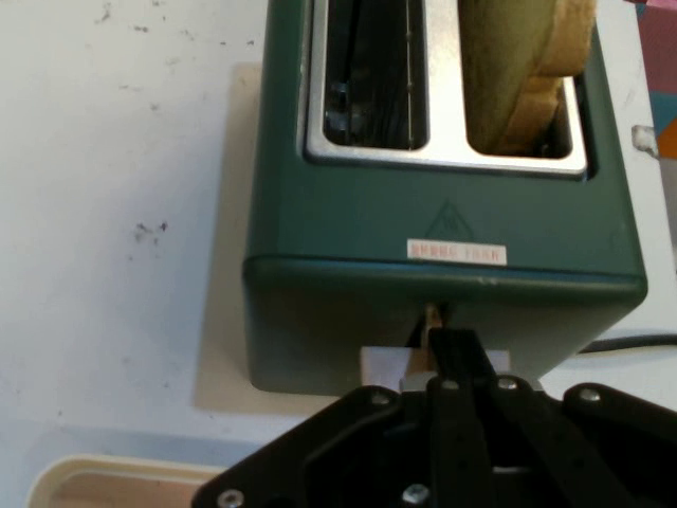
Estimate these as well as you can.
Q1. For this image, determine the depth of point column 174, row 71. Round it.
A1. Somewhere near 41 centimetres.

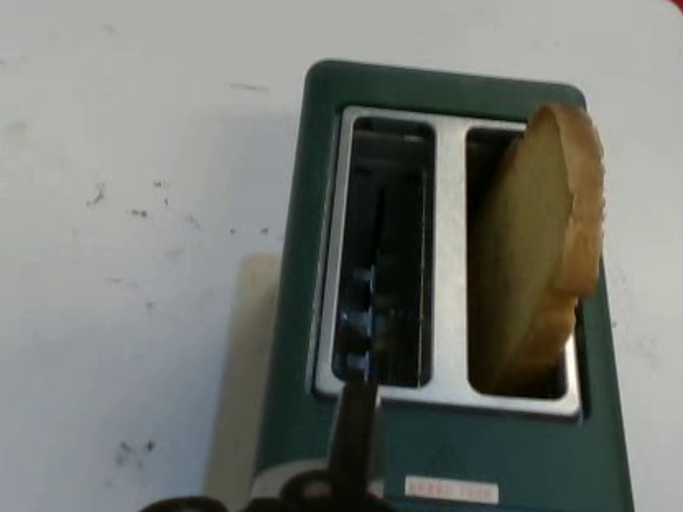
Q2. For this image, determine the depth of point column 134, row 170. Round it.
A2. Somewhere near 60 centimetres.

